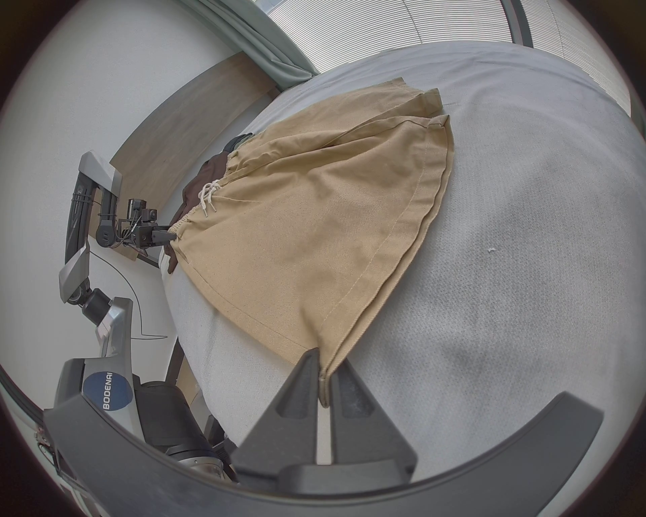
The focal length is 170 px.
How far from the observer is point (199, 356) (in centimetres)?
18.5

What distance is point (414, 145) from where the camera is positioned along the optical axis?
5.16 inches

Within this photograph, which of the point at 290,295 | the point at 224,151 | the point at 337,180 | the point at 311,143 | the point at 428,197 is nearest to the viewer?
the point at 428,197

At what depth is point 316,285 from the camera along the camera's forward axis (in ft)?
0.440

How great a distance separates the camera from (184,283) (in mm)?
305

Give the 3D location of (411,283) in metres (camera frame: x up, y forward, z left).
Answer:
(-0.015, 0.098, -0.054)

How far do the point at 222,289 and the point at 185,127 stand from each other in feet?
3.584

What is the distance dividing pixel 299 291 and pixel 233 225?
16.9cm

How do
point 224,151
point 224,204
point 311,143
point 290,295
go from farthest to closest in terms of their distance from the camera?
point 224,151
point 224,204
point 311,143
point 290,295

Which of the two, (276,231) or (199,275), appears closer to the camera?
(276,231)

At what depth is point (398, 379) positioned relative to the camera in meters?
0.079

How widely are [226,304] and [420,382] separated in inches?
7.32

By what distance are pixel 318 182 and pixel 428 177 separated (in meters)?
0.111

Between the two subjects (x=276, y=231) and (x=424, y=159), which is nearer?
(x=424, y=159)

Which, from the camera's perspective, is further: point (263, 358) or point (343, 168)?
point (343, 168)

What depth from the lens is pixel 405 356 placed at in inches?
3.24

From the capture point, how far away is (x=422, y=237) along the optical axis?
0.101 metres

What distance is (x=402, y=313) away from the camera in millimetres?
93

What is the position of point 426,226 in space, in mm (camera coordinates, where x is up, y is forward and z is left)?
(22, 104, -69)

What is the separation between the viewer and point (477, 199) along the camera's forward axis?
0.092 m

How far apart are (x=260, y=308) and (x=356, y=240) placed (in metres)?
0.105

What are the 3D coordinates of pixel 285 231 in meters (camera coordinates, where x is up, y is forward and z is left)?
(0.029, 0.180, 0.038)

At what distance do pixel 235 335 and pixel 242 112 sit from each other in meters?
1.317
